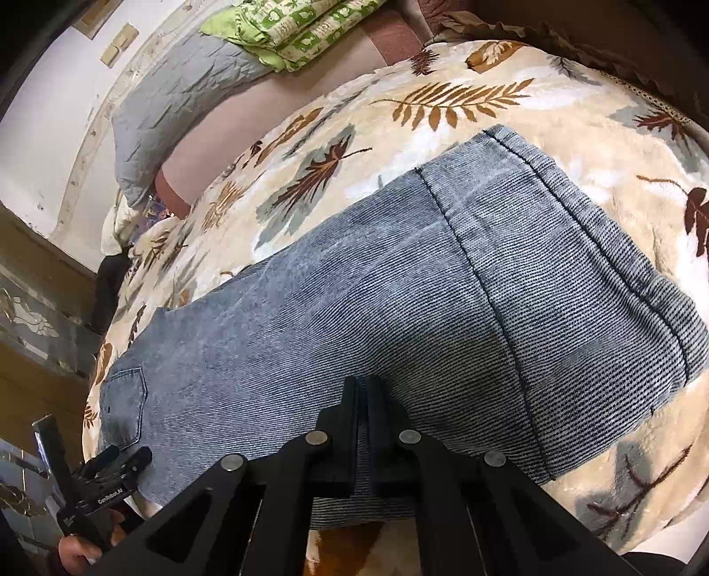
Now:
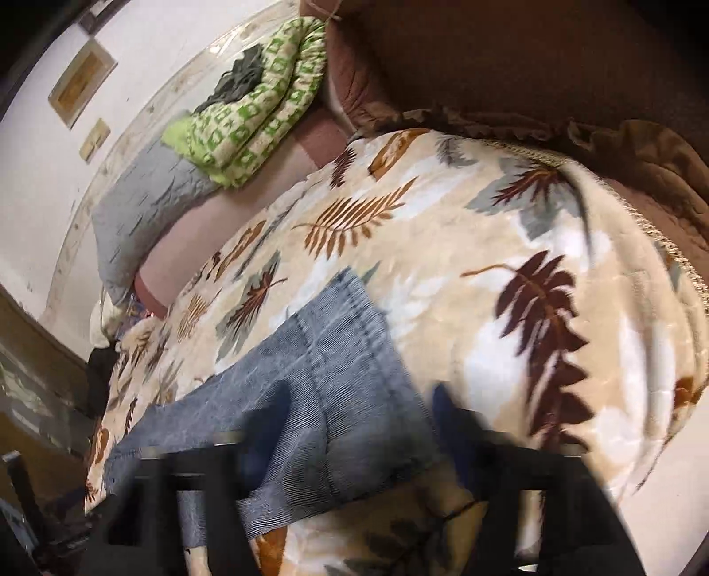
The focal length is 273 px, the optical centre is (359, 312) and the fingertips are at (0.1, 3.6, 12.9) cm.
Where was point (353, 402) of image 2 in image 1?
[559, 295]
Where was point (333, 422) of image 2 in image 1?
[520, 327]
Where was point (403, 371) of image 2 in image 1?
[640, 254]
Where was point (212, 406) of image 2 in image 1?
[250, 304]
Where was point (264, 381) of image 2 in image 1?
[358, 262]
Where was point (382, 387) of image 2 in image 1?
[611, 275]
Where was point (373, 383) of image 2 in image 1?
[594, 269]
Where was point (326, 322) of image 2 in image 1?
[474, 181]
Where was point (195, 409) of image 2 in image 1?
[222, 309]
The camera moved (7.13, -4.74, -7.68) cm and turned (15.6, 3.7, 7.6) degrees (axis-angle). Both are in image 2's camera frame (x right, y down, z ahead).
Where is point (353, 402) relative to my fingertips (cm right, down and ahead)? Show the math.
Same point in image 1: (559, 295)
Lens distortion: too large to triangulate
Estimated depth ≈ 16.2 cm
Right of the camera ≈ -0.3 cm
Down from the camera ≈ 5.6 cm
From the fingertips = (right, down, depth) - fingertips = (-0.3, 5.6, 16.2) - (0.1, 3.6, 12.9) = (-0.4, 2.0, 3.3) cm
Between the fingers? no
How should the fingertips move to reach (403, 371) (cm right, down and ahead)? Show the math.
Same point in image 1: (640, 254)
Lens distortion: too large to triangulate
Estimated depth ≈ 15.1 cm
Right of the camera ≈ 2.5 cm
Down from the camera ≈ 3.4 cm
From the fingertips = (right, down, depth) - fingertips = (2.5, 3.4, 15.1) - (0.1, 3.6, 12.9) = (2.4, -0.2, 2.2) cm
Between the fingers? no
